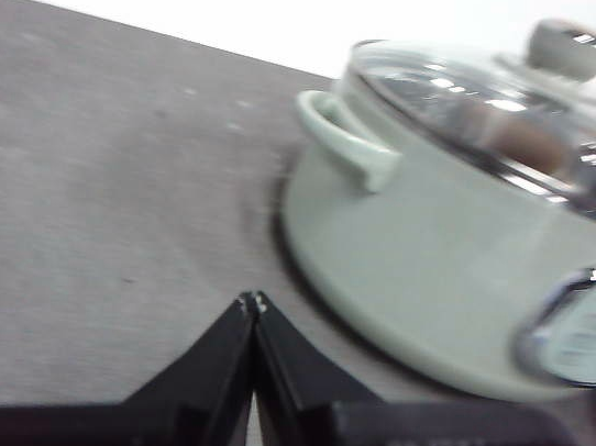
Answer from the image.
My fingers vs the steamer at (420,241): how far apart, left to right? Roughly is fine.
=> 85 mm right.
